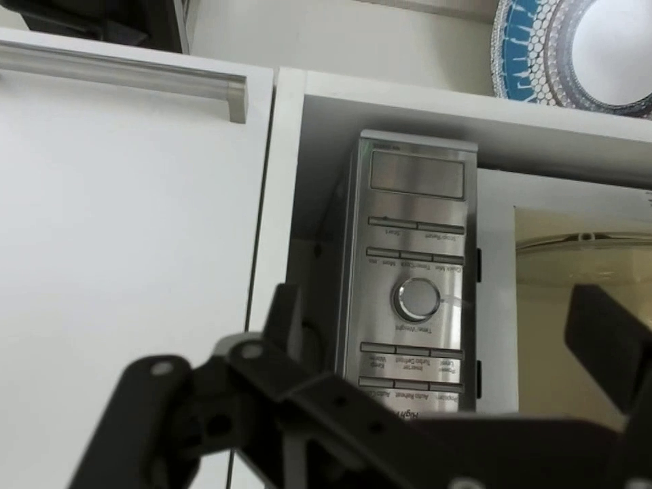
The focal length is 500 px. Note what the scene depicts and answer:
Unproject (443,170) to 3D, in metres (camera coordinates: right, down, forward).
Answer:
(0.083, -0.052, 0.349)

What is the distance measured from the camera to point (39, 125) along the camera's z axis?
1.021 ft

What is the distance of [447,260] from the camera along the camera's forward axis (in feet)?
1.087

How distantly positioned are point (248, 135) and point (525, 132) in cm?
20.2

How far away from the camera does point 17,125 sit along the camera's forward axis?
310 mm

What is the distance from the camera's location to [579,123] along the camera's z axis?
1.193ft

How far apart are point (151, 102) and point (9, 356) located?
172 mm

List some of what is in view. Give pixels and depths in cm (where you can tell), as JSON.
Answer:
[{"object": "glass turntable", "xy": [634, 261]}, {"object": "bar handle", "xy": [96, 70], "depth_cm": 29.2}]

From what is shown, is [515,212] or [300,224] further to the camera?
[300,224]

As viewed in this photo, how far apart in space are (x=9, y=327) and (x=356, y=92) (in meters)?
0.256

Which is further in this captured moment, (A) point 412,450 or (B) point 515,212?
(B) point 515,212

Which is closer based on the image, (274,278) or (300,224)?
(274,278)

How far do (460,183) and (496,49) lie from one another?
48.2 centimetres

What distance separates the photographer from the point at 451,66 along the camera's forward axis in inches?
31.77

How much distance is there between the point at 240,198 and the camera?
1.046ft

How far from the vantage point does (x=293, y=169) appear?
328 mm

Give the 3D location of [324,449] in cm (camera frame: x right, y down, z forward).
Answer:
(0.0, 3.6, 8.7)

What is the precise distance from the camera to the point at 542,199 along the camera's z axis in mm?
392
